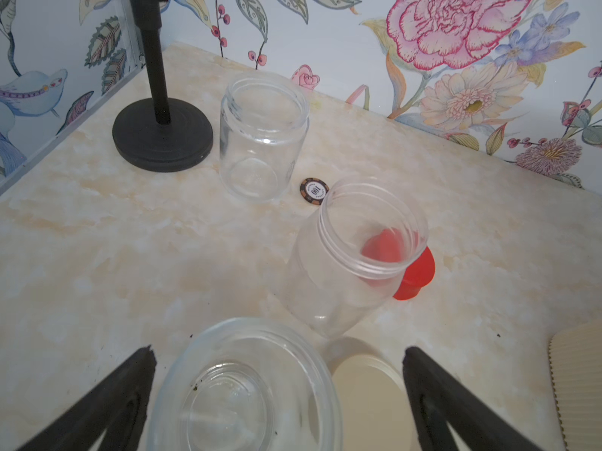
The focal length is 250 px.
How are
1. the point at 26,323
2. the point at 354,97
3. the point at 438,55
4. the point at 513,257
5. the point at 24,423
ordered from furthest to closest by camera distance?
the point at 354,97 → the point at 438,55 → the point at 513,257 → the point at 26,323 → the point at 24,423

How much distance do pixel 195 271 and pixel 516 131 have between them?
21.47 inches

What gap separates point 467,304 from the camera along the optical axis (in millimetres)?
302

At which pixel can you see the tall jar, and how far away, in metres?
(348, 265), 0.140 metres

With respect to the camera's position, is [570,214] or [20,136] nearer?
[20,136]

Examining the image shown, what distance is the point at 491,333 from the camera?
290mm

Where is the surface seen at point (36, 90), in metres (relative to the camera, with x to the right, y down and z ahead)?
(-0.316, -0.151, 0.272)

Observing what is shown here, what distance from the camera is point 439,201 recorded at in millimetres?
383

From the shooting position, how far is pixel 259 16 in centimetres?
37.8

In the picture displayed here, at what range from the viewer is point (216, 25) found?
394 millimetres

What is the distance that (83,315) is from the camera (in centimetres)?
18.5

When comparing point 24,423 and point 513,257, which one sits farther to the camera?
point 513,257

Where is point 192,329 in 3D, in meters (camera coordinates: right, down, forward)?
(-0.091, 0.081, 0.204)

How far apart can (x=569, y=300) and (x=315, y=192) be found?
34.5 cm

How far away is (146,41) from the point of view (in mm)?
214

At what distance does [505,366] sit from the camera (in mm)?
275

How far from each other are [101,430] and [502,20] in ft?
1.712
